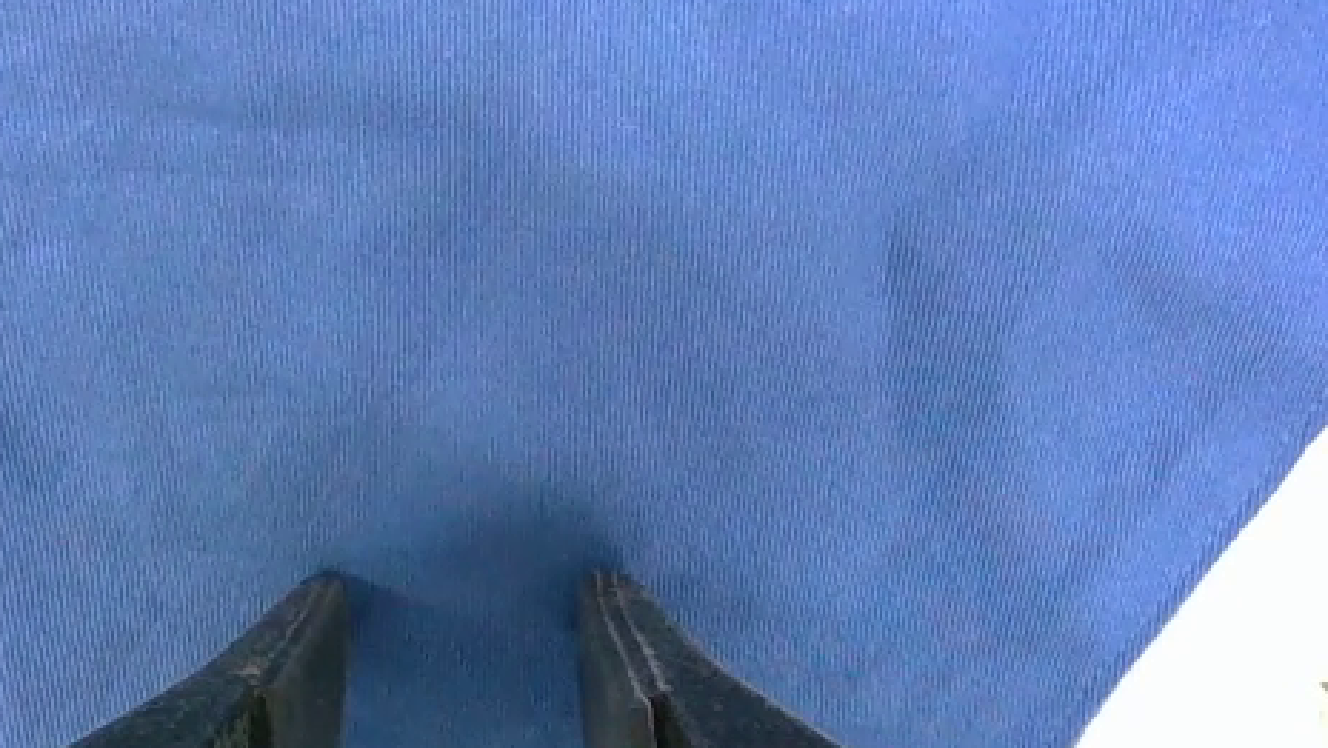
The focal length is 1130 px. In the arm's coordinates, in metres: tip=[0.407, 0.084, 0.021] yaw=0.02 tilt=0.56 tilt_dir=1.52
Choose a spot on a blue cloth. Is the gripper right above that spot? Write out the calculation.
Blue cloth: at (826, 198)
Going straight down, the gripper lands at: (458, 574)
Offset right in the image ≈ 0.046 m
Offset up in the image ≈ 0.051 m
Image right, in the arm's axes = (cos(yaw), sin(yaw)) = (cos(0.02), sin(0.02)) = (1.000, 0.020)
Image up, in the arm's axes = (-sin(yaw), cos(yaw)) = (-0.020, 1.000)
Move = offset right · image right + offset up · image up = 0.046 · (1.000, 0.020) + 0.051 · (-0.020, 1.000) = (0.045, 0.052) m
Target = tip + move = (0.407, 0.084) + (0.045, 0.052) = (0.452, 0.136) m
Length of the move = √(0.045² + 0.052²) = 0.069 m
Lined up (within 0.02 m)? 0.069 ≥ 0.02, so no
